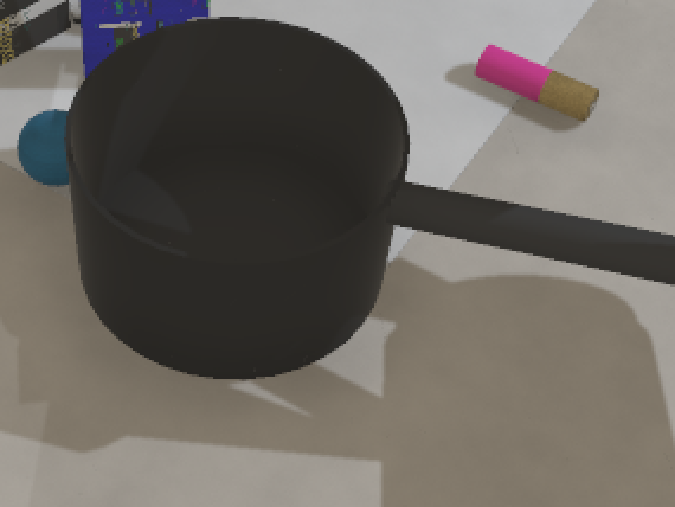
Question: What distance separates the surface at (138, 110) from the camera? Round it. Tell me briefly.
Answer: I'd estimate 80 centimeters.

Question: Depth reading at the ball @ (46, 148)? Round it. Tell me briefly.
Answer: Depth: 79 centimeters.

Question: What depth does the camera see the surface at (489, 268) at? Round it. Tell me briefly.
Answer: Close to 81 centimeters.

